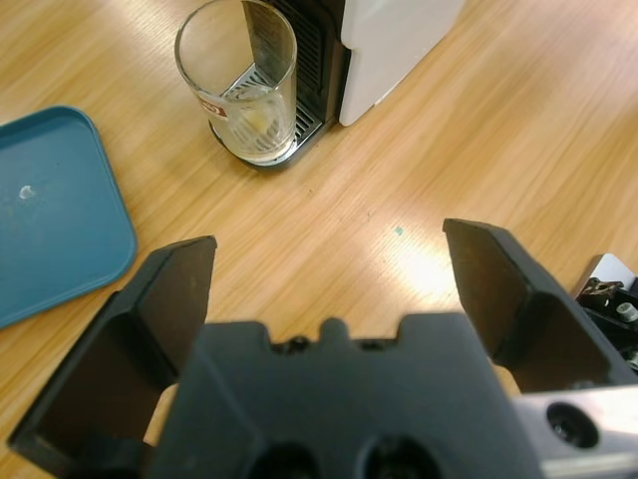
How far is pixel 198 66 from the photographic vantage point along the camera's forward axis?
197mm

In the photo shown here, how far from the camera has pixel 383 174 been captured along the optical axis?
0.290 meters

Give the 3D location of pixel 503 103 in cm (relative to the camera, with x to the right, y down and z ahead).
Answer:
(19.0, -16.6, 31.4)

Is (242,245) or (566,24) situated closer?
(242,245)

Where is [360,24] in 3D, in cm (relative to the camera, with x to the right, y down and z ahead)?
(2.0, -13.3, 16.7)

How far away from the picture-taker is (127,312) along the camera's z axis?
0.231 ft

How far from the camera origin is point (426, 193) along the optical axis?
29.1cm

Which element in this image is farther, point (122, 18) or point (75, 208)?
point (122, 18)

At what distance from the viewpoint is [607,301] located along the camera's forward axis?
0.261m

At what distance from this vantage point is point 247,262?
10.46 inches

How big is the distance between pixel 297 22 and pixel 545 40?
326mm

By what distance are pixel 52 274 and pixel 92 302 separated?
0.135ft

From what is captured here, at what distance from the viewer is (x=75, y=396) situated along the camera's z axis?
0.191ft

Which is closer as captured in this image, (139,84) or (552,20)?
(139,84)

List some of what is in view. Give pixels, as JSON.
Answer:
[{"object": "clear drinking glass", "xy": [240, 81]}]

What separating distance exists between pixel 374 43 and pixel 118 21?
27.2cm

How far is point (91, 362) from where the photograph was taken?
6.3cm

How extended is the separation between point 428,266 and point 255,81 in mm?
230
